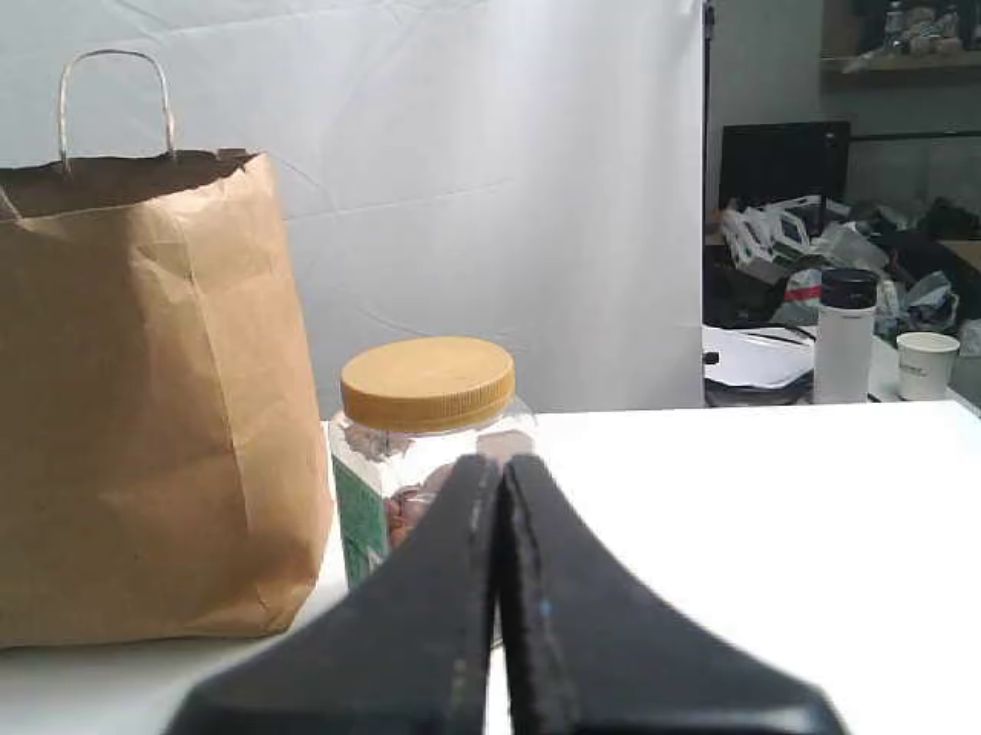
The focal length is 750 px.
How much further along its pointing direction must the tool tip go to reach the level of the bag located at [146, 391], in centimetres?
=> 24.4
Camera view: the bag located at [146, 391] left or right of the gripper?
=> left
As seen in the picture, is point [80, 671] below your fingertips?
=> yes
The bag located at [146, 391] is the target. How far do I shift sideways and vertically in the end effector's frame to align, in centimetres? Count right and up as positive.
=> -16.8, -8.4
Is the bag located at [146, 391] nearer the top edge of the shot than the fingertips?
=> yes
